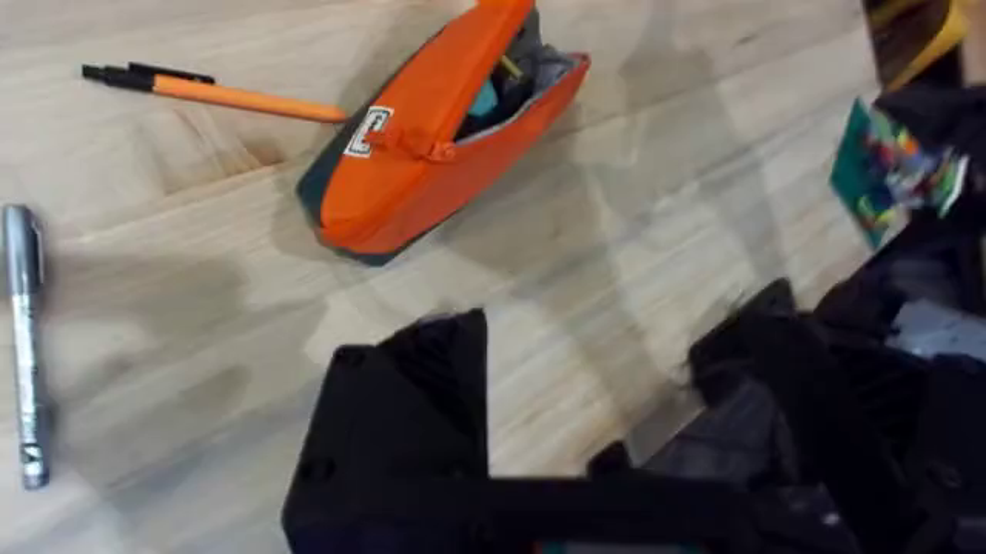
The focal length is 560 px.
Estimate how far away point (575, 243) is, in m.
0.498
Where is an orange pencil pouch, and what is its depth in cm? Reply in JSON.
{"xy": [419, 153], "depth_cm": 31.0}
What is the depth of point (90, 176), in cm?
30.2
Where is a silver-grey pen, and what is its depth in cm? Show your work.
Pixel: (22, 237)
Edge pixels: (20, 207), (40, 487)
Apparent span = sqrt((40 - 20)^2 + (487 - 207)^2) = 281 px
Real span: about 13.9 cm
Depth = focal length * real span / apparent span = 560 * 13.9 / 281 = 27.7 cm
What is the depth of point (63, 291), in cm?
29.3
